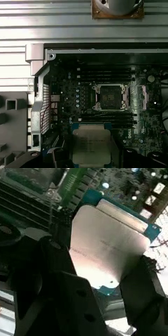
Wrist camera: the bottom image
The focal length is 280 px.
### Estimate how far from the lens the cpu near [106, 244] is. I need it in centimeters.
Approximately 14.5 cm.

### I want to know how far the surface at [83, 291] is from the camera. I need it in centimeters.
The depth is 8.7 cm.

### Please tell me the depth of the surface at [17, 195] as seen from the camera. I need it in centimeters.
About 37.4 cm from the camera.

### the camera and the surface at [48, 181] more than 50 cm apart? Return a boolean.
False

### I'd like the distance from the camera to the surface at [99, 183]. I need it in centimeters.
Close to 36.5 cm.

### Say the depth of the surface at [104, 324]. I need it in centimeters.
It's 7.8 cm away.

